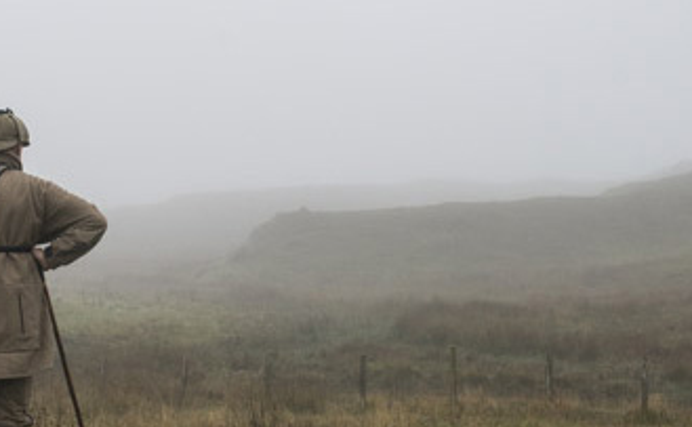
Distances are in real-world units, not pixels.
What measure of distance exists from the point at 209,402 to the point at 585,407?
647 centimetres

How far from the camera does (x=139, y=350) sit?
68.1 feet

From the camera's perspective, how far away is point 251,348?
889 inches

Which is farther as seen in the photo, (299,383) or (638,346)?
(638,346)

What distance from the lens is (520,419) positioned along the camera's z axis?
11.8 m

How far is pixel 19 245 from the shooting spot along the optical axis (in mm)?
5153

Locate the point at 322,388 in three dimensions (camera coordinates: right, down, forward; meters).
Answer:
(-0.48, 3.55, 16.61)

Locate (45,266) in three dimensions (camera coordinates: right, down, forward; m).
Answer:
(-1.93, 0.34, 5.21)

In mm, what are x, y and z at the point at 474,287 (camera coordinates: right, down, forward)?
(5966, 3490, 39016)

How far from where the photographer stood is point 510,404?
13.7 meters

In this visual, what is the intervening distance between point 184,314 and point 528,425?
72.0 feet

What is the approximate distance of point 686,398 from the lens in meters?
16.5

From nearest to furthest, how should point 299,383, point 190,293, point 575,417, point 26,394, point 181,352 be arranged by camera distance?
point 26,394 → point 575,417 → point 299,383 → point 181,352 → point 190,293

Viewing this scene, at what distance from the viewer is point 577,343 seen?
21.6 meters

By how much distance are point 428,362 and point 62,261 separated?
16.1 metres

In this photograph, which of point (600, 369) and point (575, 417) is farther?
point (600, 369)

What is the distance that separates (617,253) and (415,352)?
96.4 ft

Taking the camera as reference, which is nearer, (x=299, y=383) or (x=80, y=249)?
(x=80, y=249)

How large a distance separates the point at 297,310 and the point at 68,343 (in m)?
12.0

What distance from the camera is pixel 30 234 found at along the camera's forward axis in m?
5.19

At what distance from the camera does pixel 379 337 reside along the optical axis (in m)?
24.6

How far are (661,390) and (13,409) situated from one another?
15224 mm

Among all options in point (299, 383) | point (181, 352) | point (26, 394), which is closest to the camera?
point (26, 394)
